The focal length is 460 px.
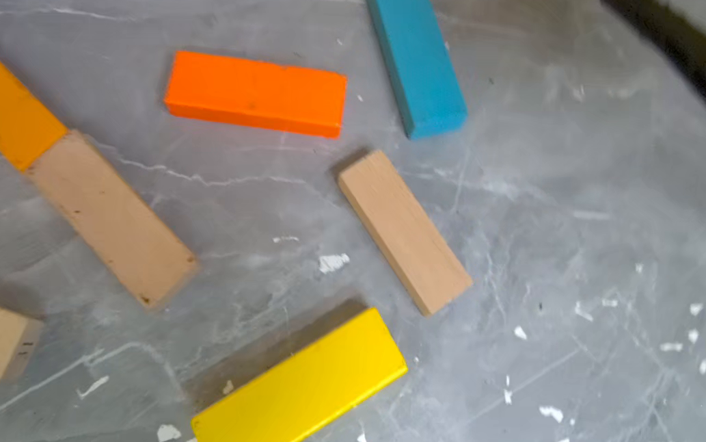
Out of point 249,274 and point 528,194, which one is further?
point 528,194

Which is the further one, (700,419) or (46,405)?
(700,419)

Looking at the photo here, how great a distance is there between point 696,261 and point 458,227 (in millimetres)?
122

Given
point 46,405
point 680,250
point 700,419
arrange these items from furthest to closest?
point 680,250 > point 700,419 > point 46,405

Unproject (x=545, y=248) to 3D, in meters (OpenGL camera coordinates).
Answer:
(0.095, -0.013, -0.235)

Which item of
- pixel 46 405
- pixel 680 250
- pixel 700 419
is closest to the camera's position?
pixel 46 405

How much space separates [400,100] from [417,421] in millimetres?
148

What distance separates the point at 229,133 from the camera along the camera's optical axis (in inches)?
9.31

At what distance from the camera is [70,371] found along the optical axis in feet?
0.649

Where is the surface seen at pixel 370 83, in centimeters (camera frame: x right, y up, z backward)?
(0.9, 7.0, -25.2)

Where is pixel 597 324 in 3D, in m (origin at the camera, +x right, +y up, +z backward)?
(0.117, -0.047, -0.228)

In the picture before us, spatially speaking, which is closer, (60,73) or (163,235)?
(163,235)

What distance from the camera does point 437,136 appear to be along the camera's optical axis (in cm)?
24.7

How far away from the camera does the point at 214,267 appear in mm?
216

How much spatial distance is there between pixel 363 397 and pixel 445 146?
0.414ft

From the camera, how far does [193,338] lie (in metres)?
0.206

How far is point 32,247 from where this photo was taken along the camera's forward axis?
210 millimetres

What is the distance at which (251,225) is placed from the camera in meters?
0.224

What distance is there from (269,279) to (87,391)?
9.2 cm

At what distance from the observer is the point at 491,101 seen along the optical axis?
25.5 centimetres

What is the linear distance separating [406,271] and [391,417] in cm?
6.1

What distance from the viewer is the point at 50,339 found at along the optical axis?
0.201 metres

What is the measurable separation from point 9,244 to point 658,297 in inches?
12.43
